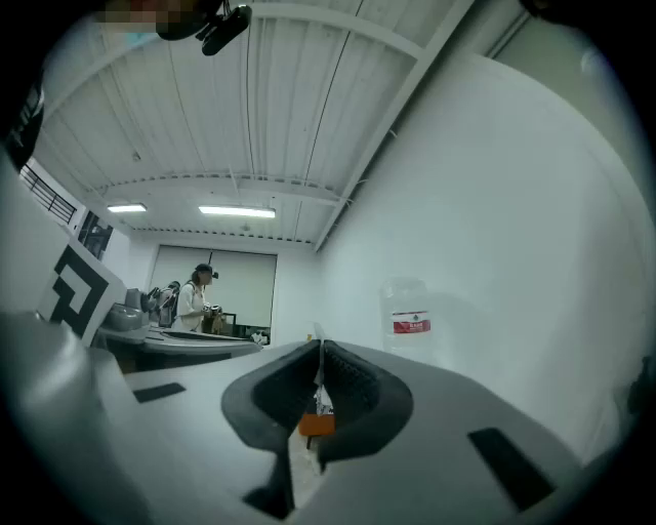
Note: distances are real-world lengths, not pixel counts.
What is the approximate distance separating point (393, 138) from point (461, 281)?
59.76 inches

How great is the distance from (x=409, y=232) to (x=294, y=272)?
2.926 m

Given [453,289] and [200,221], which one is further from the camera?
[200,221]

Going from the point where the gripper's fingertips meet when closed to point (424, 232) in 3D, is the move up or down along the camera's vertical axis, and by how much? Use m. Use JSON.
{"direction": "up", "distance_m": 0.270}

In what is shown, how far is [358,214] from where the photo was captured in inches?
78.30

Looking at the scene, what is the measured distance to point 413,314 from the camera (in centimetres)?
67.1

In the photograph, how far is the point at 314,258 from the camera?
383.7 cm

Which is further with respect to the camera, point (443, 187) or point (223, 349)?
point (443, 187)

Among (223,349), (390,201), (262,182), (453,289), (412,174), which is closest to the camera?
(223,349)

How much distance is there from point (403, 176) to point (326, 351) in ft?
4.834

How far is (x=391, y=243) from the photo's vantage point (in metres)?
1.275

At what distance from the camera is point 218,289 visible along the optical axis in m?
3.274

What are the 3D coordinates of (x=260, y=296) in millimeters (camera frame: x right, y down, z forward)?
(-1535, 744, 3452)

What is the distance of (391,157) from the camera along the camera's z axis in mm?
1312

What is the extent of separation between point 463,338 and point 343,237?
6.765ft

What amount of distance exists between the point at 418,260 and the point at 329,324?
6.710 ft

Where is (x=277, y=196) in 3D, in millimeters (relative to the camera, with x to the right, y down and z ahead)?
(-708, -987, 2079)

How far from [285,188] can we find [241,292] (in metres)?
2.614

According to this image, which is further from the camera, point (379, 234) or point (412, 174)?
point (379, 234)

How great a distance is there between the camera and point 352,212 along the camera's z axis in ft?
7.256

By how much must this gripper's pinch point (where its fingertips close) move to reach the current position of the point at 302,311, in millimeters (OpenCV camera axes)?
(-514, 964, 3228)

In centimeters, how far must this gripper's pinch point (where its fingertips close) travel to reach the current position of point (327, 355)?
1.4

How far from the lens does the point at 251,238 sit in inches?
144.08

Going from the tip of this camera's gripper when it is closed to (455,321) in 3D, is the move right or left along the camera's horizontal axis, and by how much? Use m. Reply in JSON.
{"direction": "right", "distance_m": 0.664}

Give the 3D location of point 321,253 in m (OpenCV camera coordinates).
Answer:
(-0.129, -0.277, 3.817)

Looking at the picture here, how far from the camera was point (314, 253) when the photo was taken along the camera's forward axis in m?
3.889

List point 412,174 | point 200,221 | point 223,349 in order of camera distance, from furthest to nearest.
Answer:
point 200,221 > point 412,174 > point 223,349
